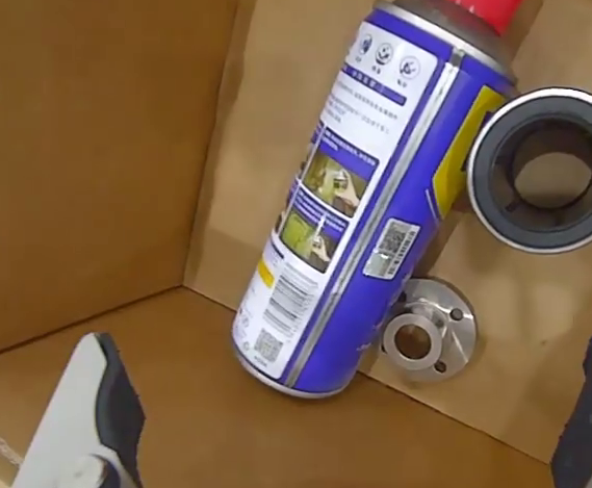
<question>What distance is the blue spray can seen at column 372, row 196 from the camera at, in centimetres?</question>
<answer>approx. 18.3 cm</answer>
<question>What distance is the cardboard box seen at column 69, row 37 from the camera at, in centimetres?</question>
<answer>approx. 19.6 cm</answer>
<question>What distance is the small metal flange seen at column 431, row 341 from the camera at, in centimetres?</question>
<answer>approx. 22.8 cm</answer>
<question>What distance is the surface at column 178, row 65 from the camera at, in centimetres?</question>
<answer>approx. 24.6 cm</answer>
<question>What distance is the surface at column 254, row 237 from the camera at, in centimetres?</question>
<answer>approx. 28.7 cm</answer>
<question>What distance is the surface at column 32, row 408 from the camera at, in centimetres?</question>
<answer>approx. 18.9 cm</answer>
